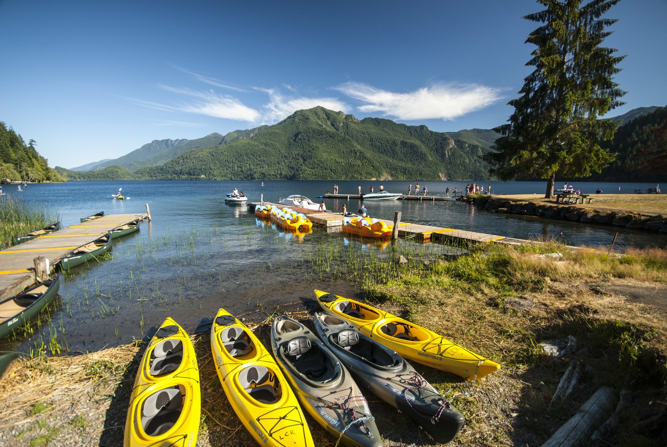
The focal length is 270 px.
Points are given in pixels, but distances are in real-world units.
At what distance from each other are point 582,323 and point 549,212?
29.0 meters

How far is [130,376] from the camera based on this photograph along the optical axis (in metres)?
5.32

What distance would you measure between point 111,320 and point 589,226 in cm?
3346

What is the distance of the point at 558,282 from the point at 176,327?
10.6 metres

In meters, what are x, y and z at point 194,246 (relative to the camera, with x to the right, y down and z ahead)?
(-8.87, 1.44, 17.00)

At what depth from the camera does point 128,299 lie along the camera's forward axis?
31.5 feet

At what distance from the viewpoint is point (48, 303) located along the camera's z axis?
9.20 meters

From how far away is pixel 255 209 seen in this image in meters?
31.2

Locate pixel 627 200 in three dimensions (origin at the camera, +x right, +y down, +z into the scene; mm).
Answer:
(31854, -2487, 28922)

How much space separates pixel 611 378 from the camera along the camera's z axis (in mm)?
4008

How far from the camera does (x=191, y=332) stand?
7.39 metres

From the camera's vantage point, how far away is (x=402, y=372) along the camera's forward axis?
453cm

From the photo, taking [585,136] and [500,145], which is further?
[500,145]

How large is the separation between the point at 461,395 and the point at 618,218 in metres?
29.6

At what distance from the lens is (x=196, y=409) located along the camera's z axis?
390 centimetres

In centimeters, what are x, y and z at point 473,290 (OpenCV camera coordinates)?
(446, 214, 848)

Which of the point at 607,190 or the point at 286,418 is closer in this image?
the point at 286,418

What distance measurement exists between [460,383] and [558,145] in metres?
31.6

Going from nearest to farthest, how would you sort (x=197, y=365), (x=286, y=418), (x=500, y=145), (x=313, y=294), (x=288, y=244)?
(x=286, y=418) < (x=197, y=365) < (x=313, y=294) < (x=288, y=244) < (x=500, y=145)

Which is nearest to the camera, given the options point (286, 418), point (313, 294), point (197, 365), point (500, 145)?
point (286, 418)

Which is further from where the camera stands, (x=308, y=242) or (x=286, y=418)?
(x=308, y=242)

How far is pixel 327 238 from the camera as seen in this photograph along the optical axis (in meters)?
19.3

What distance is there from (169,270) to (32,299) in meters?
4.62
